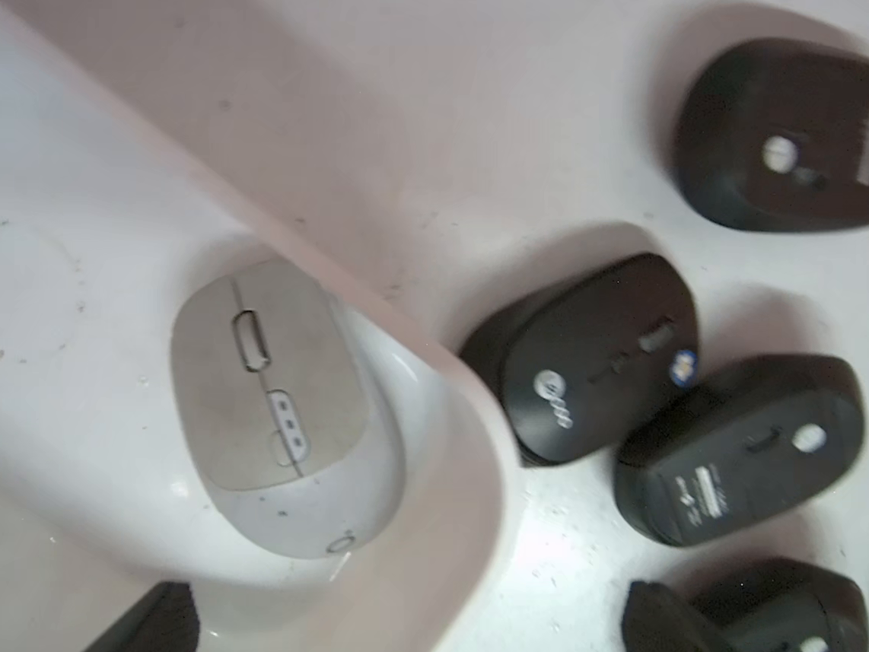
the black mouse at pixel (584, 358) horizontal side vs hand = right
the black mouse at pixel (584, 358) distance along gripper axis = 9.2 cm
